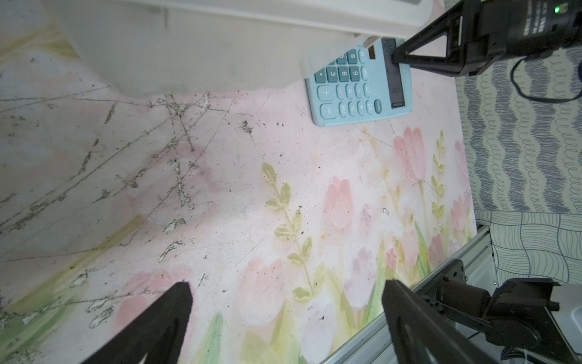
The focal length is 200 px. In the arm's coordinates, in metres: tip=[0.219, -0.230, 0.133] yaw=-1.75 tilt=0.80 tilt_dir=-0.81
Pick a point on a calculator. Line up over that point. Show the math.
Calculator: pixel (360, 90)
Going straight down, the gripper lands at: (224, 250)
Offset right in the image ≈ 0.160 m
Offset up in the image ≈ 0.180 m
Image right, in the arm's axes = (cos(yaw), sin(yaw)) = (cos(-1.75), sin(-1.75)) = (-0.178, -0.984)
Image up, in the arm's axes = (-sin(yaw), cos(yaw)) = (0.984, -0.178)
Move = offset right × image right + offset up × image up = 0.160 × (-0.178, -0.984) + 0.180 × (0.984, -0.178) = (0.149, -0.189) m
Target = tip + move = (0.219, -0.230) + (0.149, -0.189) = (0.368, -0.419) m
Distance to move = √(0.149² + (-0.189)²) = 0.241 m
Lined up already (within 0.02 m)? 0.241 ≥ 0.02, so no
